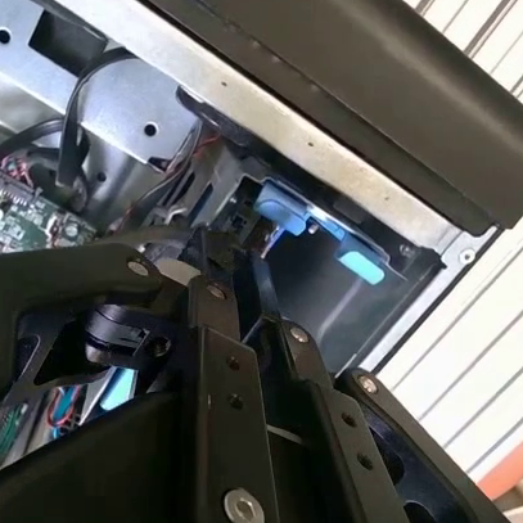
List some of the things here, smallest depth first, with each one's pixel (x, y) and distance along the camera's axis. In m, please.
- blue plastic latch: [273, 203]; 0.153 m
- blue plastic latch: [352, 253]; 0.160 m
- black cable: [181, 161]; 0.205 m
- black cable: [70, 167]; 0.209 m

